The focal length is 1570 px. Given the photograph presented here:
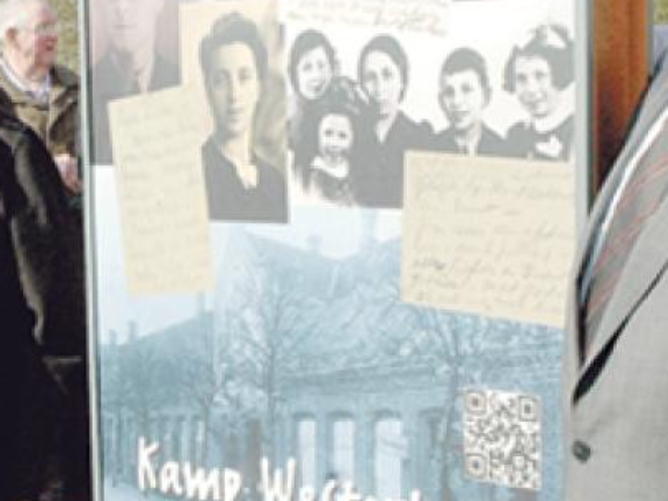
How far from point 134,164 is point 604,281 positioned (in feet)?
4.58

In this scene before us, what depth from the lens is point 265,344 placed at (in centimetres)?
302

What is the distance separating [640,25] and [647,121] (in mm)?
349

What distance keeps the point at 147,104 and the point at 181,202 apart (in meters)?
0.22

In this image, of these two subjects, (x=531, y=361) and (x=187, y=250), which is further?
(x=187, y=250)

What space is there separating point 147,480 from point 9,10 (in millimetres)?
3584

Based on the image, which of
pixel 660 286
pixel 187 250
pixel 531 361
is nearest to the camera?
pixel 660 286

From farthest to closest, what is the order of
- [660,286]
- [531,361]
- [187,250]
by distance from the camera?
[187,250], [531,361], [660,286]

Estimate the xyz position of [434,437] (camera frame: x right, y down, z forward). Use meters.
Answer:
(0.17, 0.32, 2.75)

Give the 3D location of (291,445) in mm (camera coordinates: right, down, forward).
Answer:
(-80, 367, 2988)

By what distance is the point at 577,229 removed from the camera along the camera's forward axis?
8.26 feet

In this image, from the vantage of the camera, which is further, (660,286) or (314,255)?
(314,255)

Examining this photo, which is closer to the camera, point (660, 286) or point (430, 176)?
point (660, 286)

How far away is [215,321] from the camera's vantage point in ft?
10.2

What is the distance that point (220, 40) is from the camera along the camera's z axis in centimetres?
303

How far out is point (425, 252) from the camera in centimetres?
271

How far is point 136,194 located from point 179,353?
0.35 meters

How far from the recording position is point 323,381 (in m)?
2.91

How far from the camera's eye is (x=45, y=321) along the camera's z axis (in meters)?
3.31

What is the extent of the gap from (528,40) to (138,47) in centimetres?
99

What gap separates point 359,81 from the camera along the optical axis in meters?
2.78

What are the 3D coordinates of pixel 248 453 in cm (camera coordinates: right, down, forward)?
(-17, 40, 307)

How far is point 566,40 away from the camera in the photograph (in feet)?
8.18
